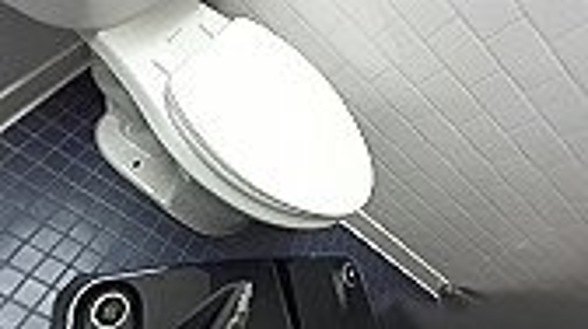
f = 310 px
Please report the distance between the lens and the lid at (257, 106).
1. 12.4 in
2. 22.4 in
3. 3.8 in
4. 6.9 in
2
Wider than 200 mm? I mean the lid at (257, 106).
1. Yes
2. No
1
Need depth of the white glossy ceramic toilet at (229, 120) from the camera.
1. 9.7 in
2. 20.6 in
2
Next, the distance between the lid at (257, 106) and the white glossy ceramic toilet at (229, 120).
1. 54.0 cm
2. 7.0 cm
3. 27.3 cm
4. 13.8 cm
2
